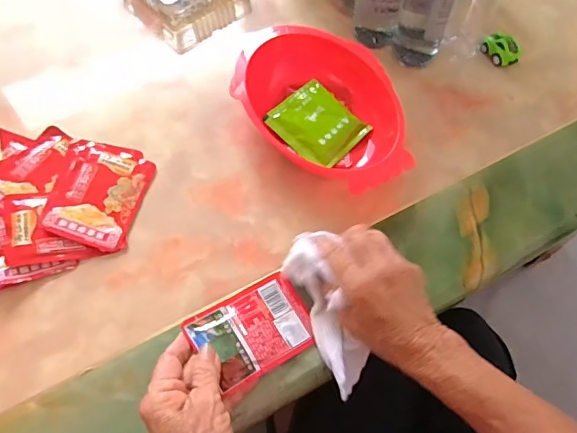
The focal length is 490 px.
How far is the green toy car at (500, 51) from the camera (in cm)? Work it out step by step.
Endpoints: (479, 49), (519, 49)
Physical size ≈ 4.7 cm
Size in pixels = 519 − 479 = 40 px
Distance from the camera = focal length × physical size ÷ size in pixels = 490 × 4.7 ÷ 40 = 57.6 cm
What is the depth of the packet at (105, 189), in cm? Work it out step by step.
Endpoints: (120, 146), (80, 243)
Physical size ≈ 10.0 cm
Size in pixels = √((120 − 80)² + (243 − 146)²) = 105 px
Distance from the camera = focal length × physical size ÷ size in pixels = 490 × 10.0 ÷ 105 = 46.7 cm
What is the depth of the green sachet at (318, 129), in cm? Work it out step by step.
Endpoints: (287, 96), (349, 153)
Physical size ≈ 8.7 cm
Size in pixels = √((349 − 287)² + (153 − 96)²) = 84 px
Distance from the camera = focal length × physical size ÷ size in pixels = 490 × 8.7 ÷ 84 = 50.8 cm
